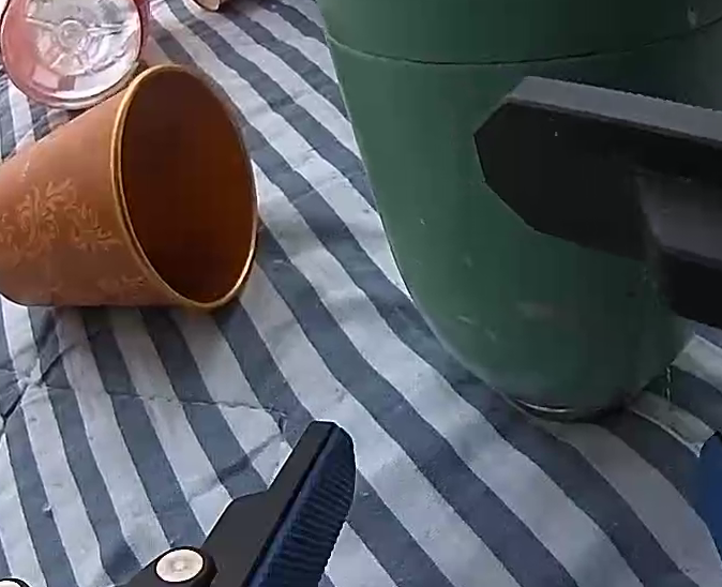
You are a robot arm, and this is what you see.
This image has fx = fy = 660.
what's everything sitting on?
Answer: a striped cloth
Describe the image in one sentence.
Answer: An orange-brown cup with a gold rim lies on its side on a grey and white striped cloth, near a big green rounded object and a clear reddish item, with black gripper parts in the foreground.
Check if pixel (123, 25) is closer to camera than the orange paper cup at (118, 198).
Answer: No.
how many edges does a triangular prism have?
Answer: 9 edges
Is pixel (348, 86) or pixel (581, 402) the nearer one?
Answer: Pixel (348, 86).
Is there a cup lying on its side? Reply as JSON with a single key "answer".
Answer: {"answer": "yes"}
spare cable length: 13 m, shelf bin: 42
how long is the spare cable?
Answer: 13 m
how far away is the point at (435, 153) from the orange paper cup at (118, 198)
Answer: 10.0 cm.
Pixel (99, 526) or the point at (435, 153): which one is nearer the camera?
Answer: The point at (435, 153).
